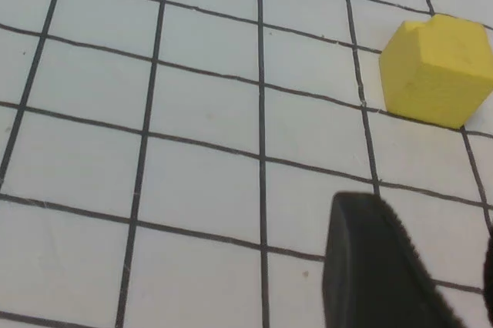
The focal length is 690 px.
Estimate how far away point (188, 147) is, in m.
0.262
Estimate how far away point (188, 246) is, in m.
0.233
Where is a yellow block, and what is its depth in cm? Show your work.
Location: (436, 69)
Edges: (426, 123), (452, 16)
Apparent size = sqrt((452 - 426)^2 + (123 - 16)^2) = 110 px
Real size: about 4.7 cm
Distance from the camera = focal length * real size / apparent size = 690 * 4.7 / 110 = 29.5 cm
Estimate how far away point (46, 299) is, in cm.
20.9
